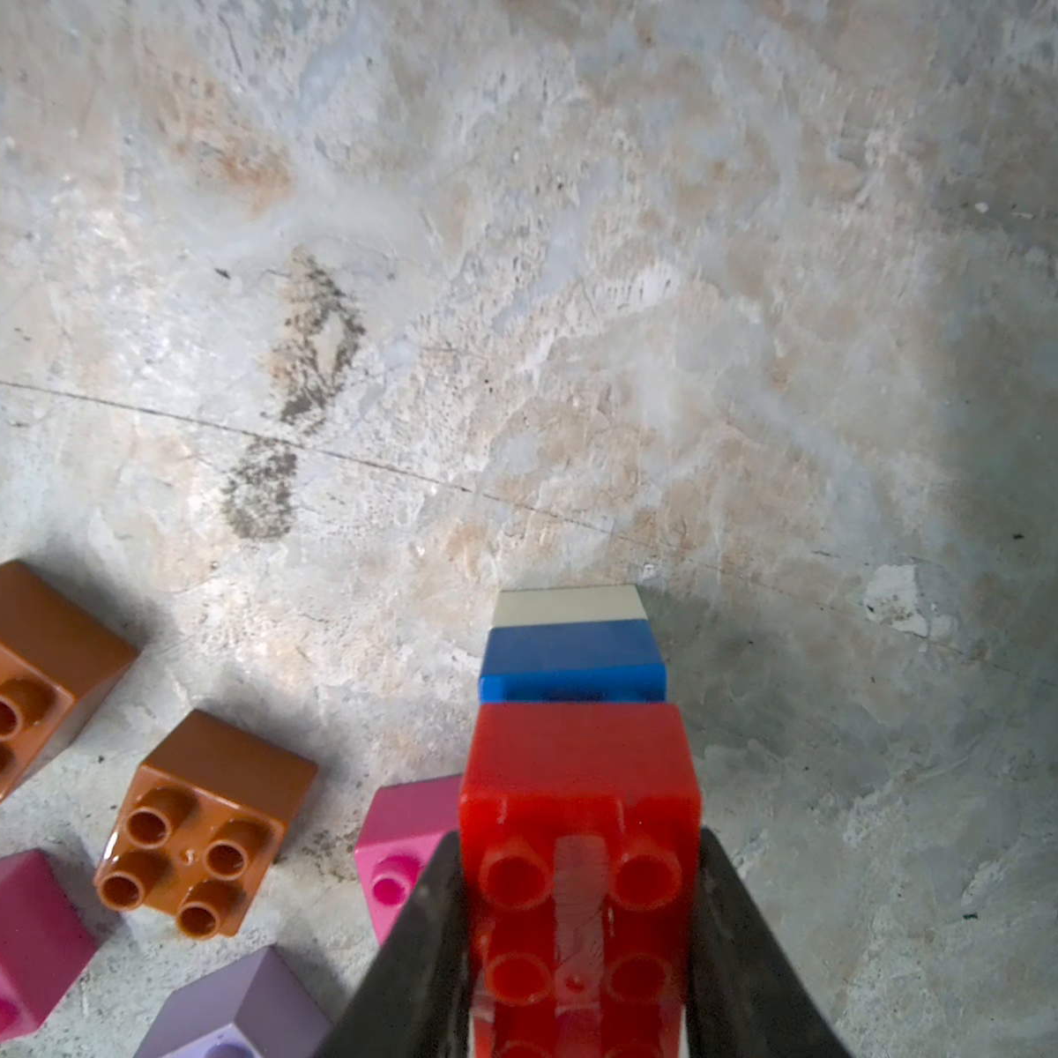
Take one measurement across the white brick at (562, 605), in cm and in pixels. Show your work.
Physical span: about 3.1 cm
Opposite edges: (495, 610), (641, 601)
Span in pixels = sqrt((641 - 495)^2 + (610 - 601)^2) = 146 px
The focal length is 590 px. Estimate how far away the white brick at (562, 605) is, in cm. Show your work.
Depth = focal length * physical span / span in pixels = 590 * 3.1 / 146 = 12.5 cm
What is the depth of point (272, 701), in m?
0.138
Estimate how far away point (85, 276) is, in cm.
11.4
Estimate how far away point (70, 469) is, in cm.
12.3
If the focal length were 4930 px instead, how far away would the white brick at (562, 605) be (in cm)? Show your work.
Depth = focal length * physical span / span in pixels = 4930 * 3.1 / 146 = 104.7 cm
